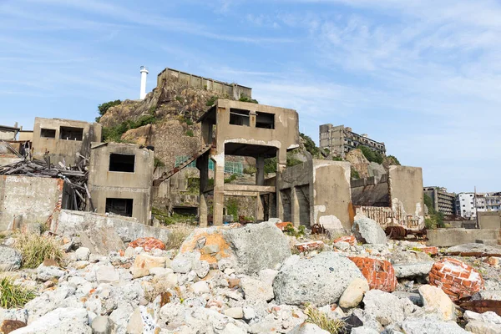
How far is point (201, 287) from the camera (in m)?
6.758
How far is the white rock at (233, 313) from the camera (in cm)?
572.7
